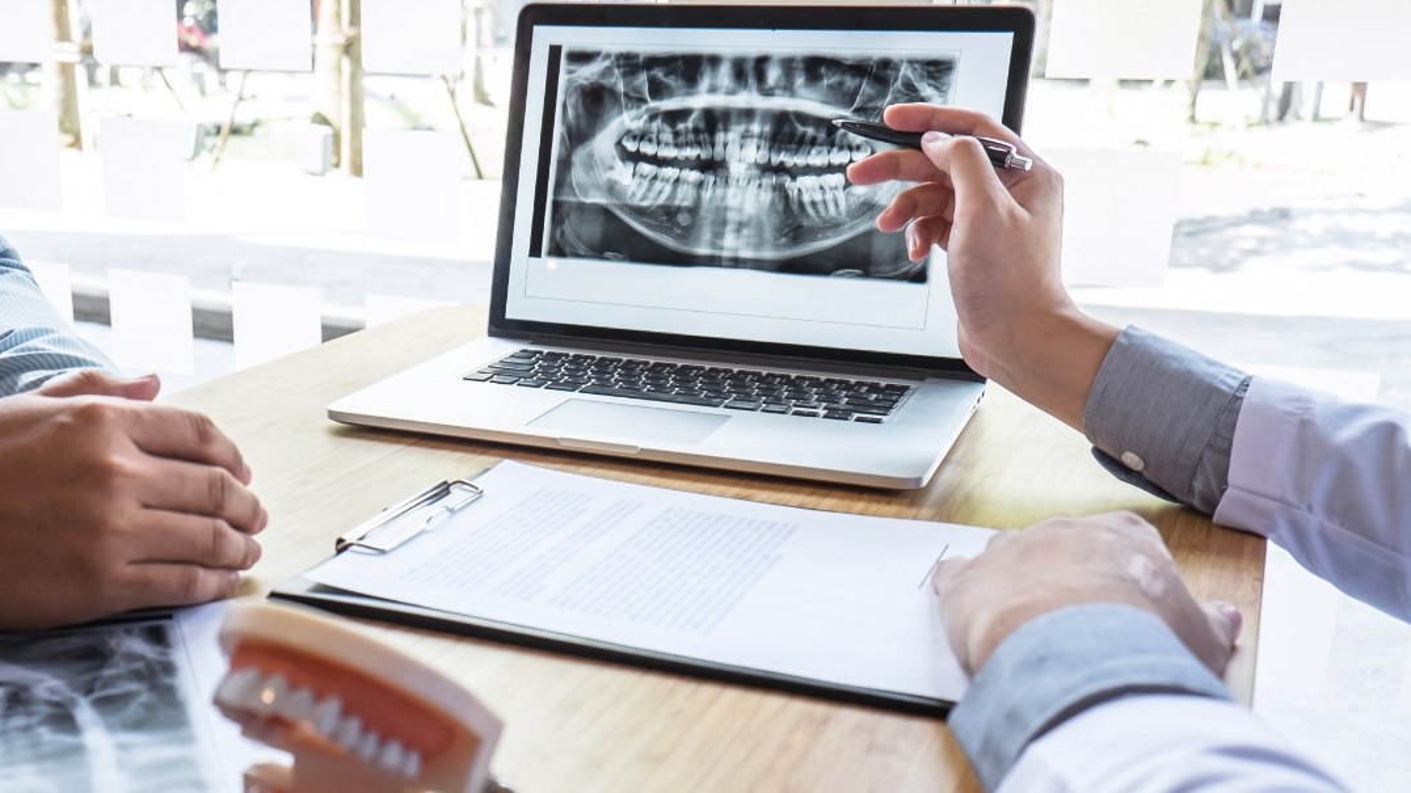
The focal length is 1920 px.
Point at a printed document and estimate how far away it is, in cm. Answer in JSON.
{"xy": [682, 578], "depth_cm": 83.6}
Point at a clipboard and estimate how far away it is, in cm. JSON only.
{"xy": [497, 631], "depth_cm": 79.1}
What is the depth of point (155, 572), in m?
0.795
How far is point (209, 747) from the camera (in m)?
0.704
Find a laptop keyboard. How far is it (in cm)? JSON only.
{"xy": [699, 384], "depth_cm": 108.7}
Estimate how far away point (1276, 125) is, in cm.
153.8
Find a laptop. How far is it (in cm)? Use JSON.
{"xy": [715, 247], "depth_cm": 114.8}
